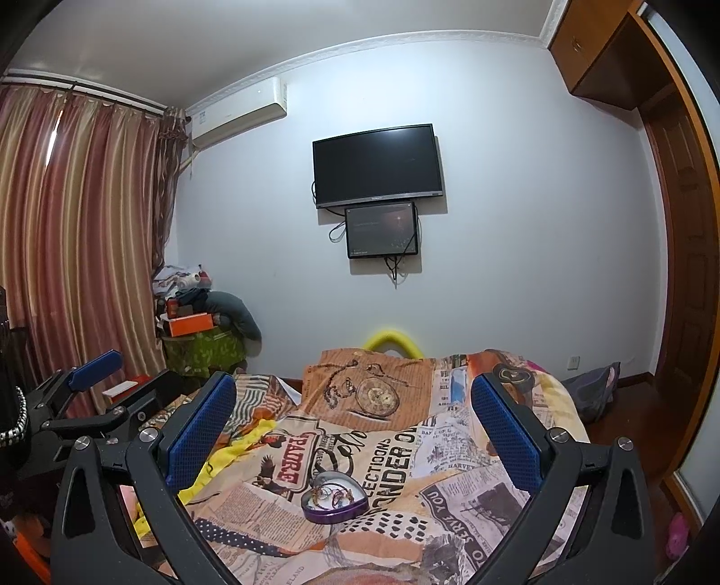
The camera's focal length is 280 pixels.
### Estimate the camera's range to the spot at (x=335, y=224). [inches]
63.9 inches.

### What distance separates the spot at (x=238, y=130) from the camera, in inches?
67.4 inches.

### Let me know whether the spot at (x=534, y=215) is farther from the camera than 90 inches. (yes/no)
No.

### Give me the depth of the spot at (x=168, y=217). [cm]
187.6 centimetres.

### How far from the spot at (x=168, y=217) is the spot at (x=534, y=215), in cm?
263.1 centimetres.

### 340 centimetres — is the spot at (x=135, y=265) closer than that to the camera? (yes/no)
Yes.

